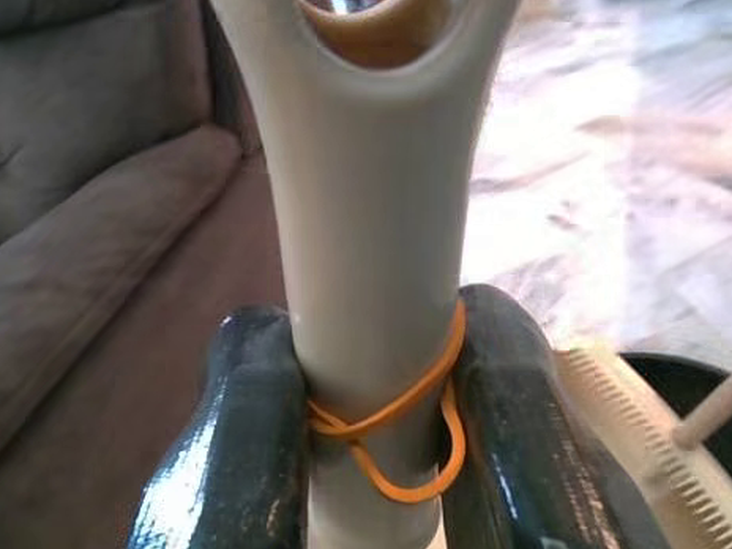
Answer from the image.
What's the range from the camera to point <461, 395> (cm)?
7.1 centimetres
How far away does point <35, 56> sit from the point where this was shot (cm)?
89.8 centimetres
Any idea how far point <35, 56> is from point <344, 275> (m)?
1.002 metres
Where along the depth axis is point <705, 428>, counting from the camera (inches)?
19.8 inches
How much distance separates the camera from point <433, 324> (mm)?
76 millimetres
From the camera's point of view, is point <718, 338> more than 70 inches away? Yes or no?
no
